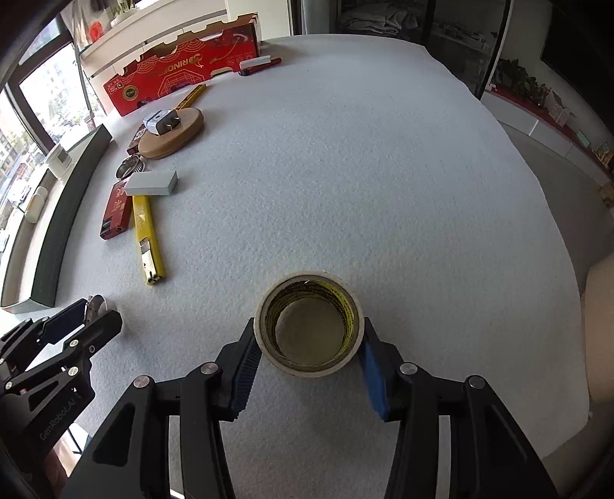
the depth at the spot at pixel (226, 135)?
=> 20.2 cm
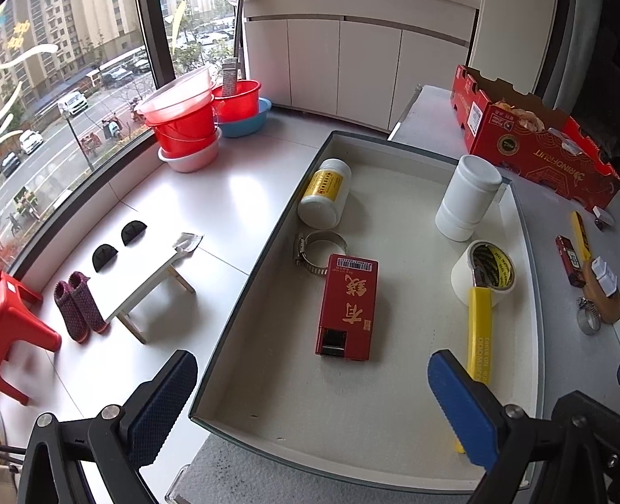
the depth at the spot at pixel (451, 194)?
=> 20.1 cm
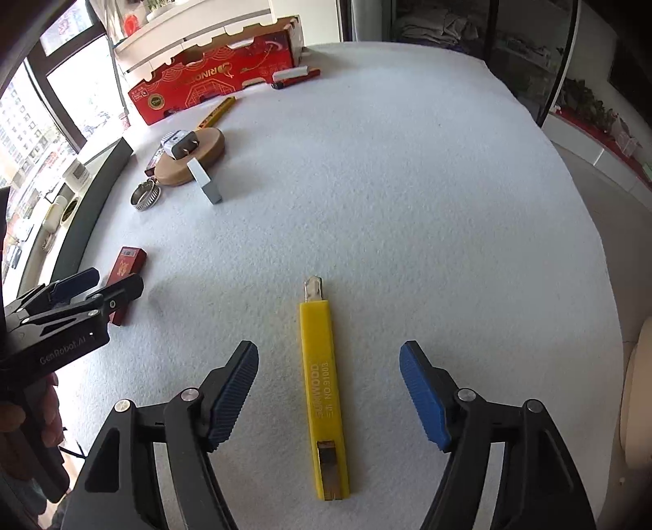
the depth at the spot at pixel (249, 214)?
=> 17.7 cm
